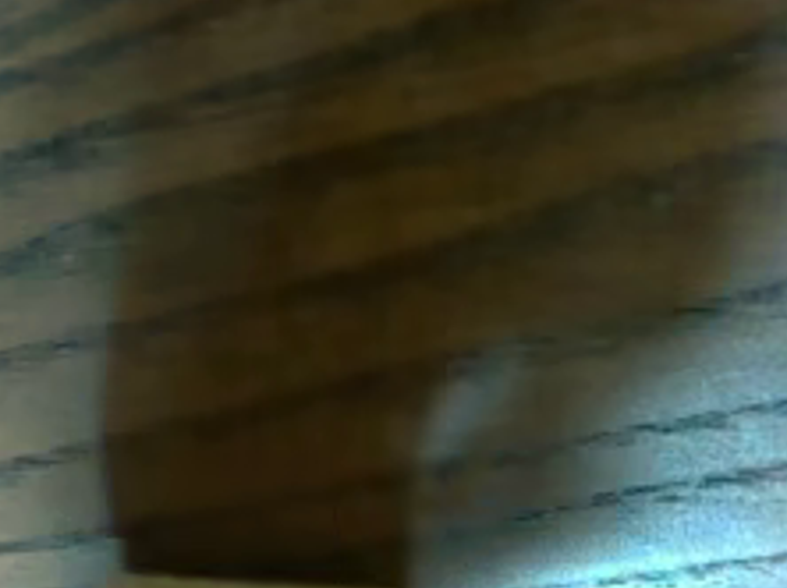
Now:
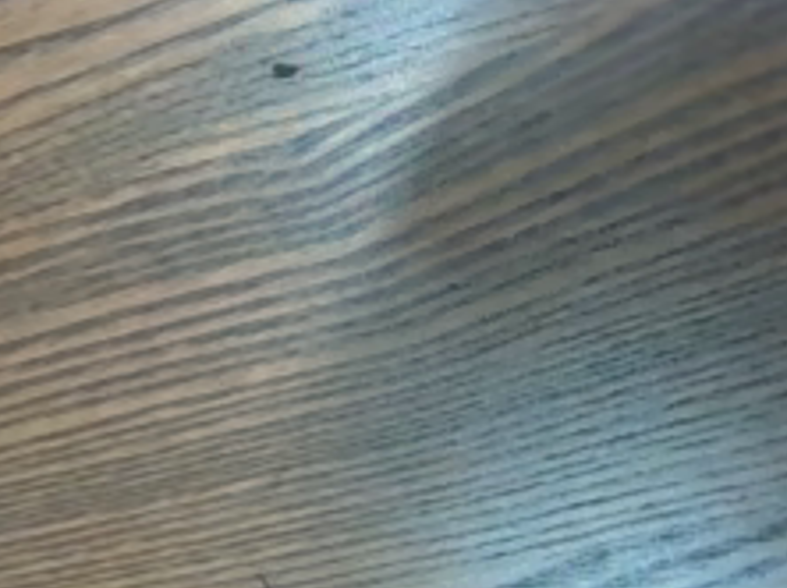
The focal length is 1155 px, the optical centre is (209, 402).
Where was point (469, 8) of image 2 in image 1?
out of view
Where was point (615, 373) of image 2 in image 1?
out of view
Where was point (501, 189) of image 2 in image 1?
out of view
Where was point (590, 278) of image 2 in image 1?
out of view
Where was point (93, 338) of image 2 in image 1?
out of view
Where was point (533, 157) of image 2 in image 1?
out of view
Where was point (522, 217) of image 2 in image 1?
out of view
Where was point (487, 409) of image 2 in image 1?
out of view
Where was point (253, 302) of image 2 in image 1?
out of view
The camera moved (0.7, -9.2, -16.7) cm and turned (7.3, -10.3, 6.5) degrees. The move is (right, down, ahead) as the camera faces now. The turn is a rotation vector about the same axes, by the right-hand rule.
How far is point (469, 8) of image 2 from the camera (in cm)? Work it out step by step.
Same point in image 1: out of view, so can't triangulate
Estimated depth ~ 18.4 cm
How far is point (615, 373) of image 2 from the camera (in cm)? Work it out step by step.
Same point in image 1: out of view, so can't triangulate
Estimated depth ~ 20.0 cm
